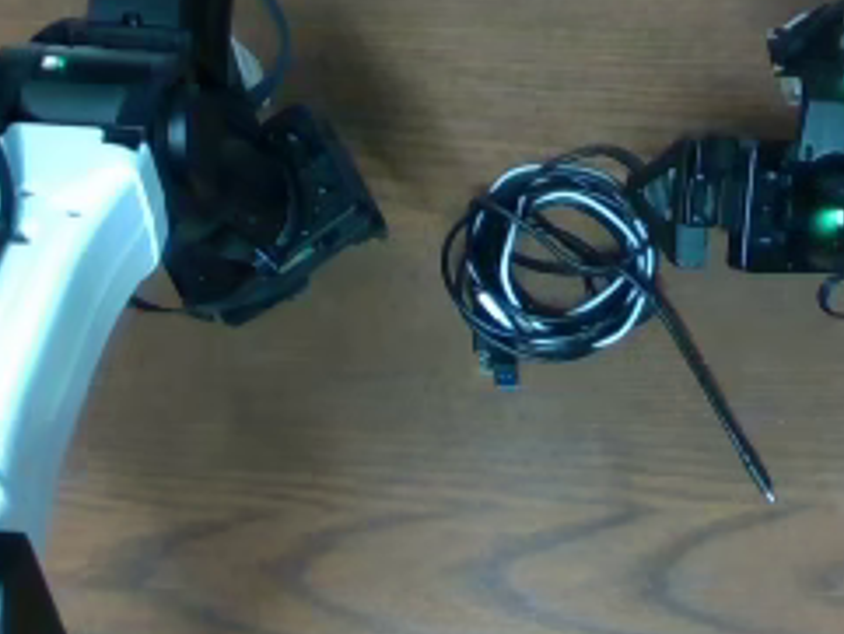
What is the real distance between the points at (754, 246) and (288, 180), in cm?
22.9
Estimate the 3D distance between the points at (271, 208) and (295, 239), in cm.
2.6
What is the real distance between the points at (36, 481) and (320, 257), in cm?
28.3
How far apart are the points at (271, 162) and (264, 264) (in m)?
0.049
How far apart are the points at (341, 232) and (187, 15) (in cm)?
13.8
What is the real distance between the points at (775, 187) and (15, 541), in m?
0.457
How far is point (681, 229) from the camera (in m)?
0.796
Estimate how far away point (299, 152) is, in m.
0.756
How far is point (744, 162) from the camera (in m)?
0.785
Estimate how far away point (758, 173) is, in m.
0.783
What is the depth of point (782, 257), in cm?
80.2
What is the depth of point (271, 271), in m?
0.756
